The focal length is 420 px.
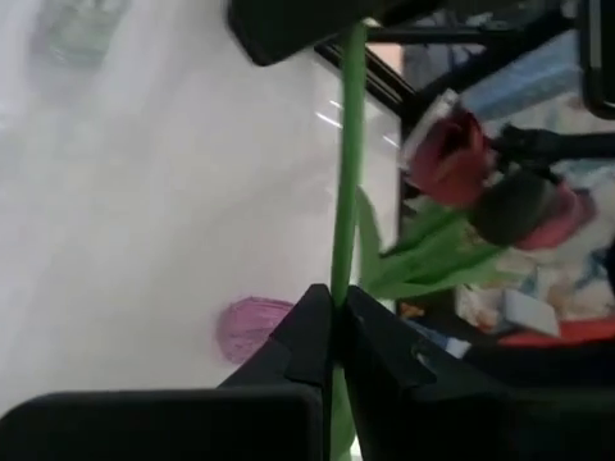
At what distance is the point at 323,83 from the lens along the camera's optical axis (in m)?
0.68

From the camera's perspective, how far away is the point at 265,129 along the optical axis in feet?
1.84

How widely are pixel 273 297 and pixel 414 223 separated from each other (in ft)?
0.88

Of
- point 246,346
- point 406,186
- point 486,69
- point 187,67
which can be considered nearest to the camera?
point 246,346

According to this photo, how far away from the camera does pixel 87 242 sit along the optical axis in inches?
14.56

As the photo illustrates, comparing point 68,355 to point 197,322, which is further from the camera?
point 197,322

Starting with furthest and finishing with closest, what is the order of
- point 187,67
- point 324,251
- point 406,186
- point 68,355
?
point 406,186 > point 324,251 > point 187,67 > point 68,355

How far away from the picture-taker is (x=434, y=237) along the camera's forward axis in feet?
0.84

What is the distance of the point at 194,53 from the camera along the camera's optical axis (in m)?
0.52

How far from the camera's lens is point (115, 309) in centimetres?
37.0

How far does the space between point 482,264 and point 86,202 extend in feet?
1.12

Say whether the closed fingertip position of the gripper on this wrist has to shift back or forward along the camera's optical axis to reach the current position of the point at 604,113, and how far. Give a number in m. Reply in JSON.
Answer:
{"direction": "forward", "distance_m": 0.025}

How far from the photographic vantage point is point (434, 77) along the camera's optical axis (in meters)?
0.81

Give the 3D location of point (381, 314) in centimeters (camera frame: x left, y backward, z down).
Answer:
(-1.5, -8.7, 1.8)

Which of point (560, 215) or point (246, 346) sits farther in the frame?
point (246, 346)

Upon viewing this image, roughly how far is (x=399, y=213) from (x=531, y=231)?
505 millimetres

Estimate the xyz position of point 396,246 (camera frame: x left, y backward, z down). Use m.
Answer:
(-0.056, -0.266, 0.010)

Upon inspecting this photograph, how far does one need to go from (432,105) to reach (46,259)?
0.68 metres

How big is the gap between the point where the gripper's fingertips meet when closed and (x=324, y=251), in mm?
462

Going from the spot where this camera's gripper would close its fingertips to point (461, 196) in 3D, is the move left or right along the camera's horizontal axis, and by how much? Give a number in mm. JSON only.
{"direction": "right", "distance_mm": 69}

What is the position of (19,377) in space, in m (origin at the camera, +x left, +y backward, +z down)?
(0.221, -0.309, 0.113)

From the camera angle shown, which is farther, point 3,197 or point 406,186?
point 406,186

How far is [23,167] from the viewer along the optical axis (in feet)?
1.16

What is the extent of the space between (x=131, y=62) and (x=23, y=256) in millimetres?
242

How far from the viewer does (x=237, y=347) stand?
0.40m

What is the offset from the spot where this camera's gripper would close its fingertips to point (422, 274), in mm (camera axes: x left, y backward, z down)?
(-71, -177, 10)

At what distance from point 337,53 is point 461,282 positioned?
52.2 centimetres
